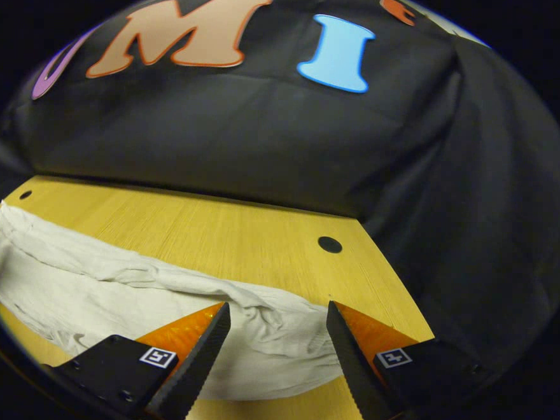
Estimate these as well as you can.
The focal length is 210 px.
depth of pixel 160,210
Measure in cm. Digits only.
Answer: 35.7
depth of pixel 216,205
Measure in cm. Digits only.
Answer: 42.0
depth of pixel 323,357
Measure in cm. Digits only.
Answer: 16.0
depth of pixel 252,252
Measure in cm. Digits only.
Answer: 31.5
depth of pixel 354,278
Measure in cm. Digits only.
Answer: 31.1
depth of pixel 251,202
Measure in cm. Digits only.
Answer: 47.1
